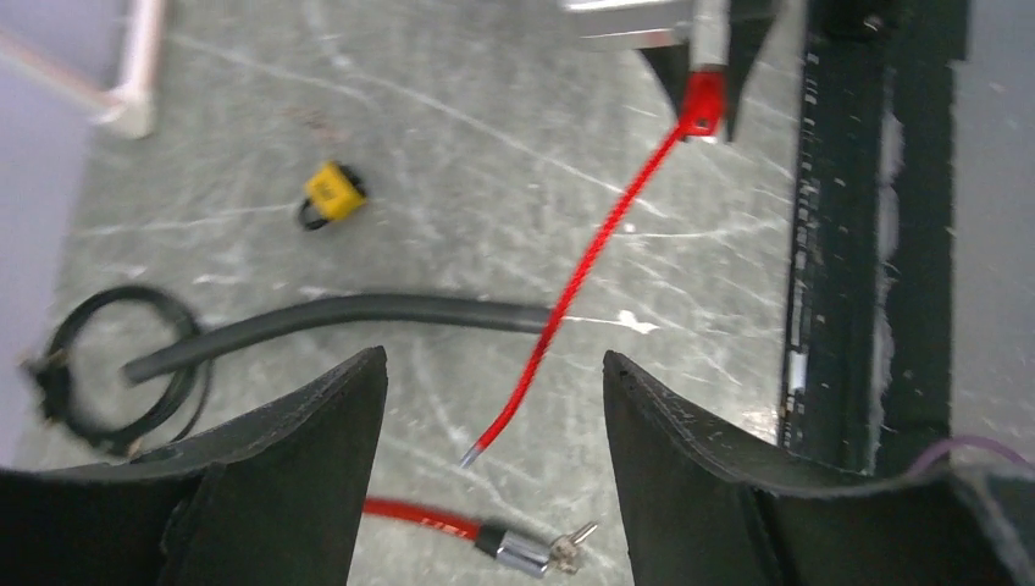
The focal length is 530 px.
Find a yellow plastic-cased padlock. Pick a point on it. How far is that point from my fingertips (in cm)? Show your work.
Where the fingertips would meet: at (494, 358), depth ≈ 14.9 cm
Yellow plastic-cased padlock: at (336, 192), depth ≈ 47.5 cm
Forward = object depth - fingertip depth = 47.5 - 14.9 = 32.6 cm
Right of the fingertips ≈ -15.7 cm
Down from the fingertips ≈ -11.1 cm
Total distance = √(forward² + right² + down²) = √(32.6² + (-15.7)² + (-11.1)²) = 37.8 cm
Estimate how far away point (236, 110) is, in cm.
53.6
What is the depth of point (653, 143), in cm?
47.1
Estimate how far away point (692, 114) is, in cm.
28.8
